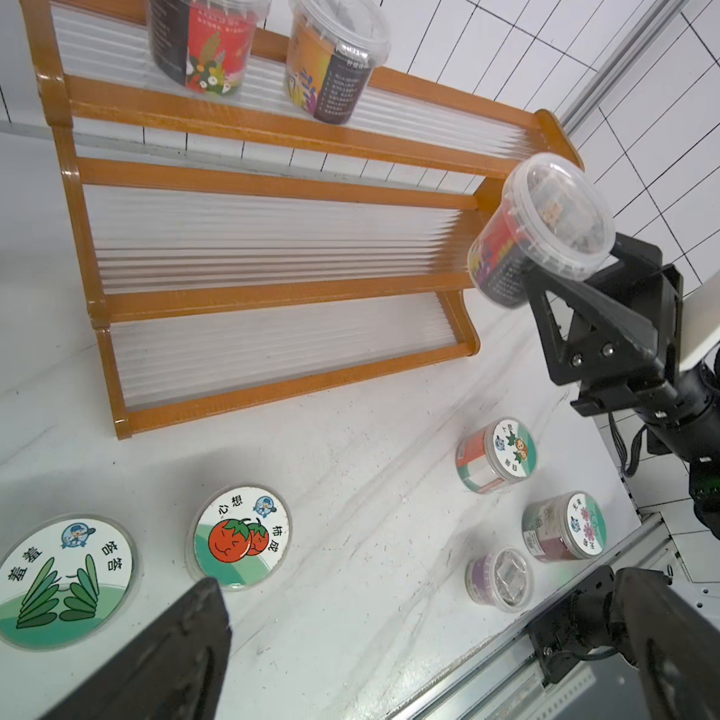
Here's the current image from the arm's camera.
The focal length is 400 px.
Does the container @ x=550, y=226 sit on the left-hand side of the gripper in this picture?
no
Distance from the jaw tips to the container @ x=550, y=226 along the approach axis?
~18.7 centimeters
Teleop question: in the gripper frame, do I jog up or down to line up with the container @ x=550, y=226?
up
